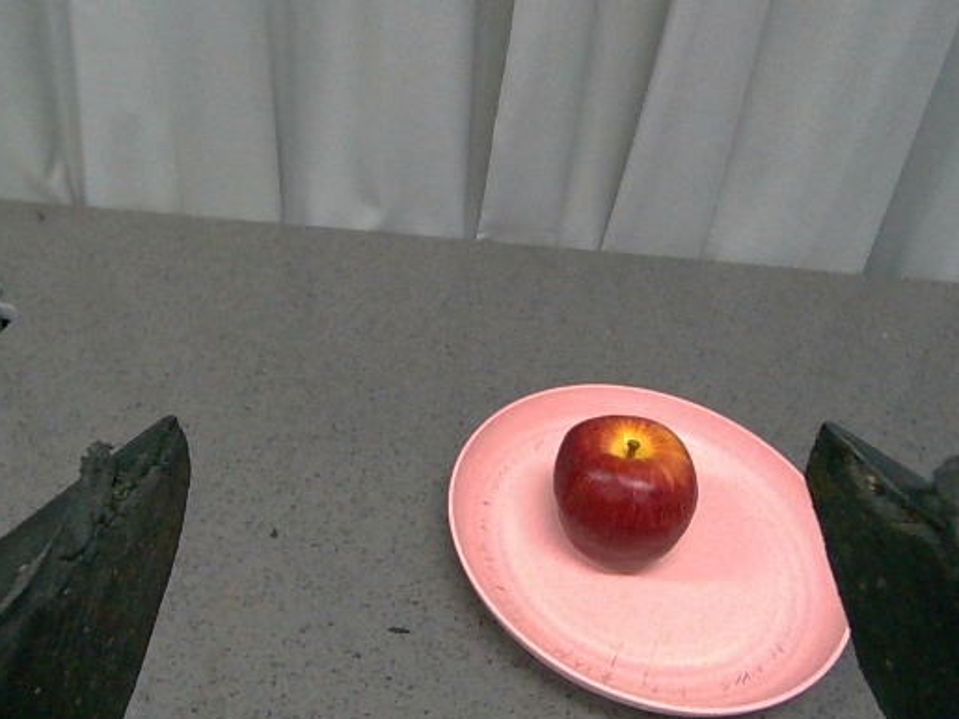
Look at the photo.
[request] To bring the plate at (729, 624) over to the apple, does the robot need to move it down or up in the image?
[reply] up
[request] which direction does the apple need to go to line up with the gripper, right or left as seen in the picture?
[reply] left
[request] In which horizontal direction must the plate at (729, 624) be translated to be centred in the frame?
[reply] left
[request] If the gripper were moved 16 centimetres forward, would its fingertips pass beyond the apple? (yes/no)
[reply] No.
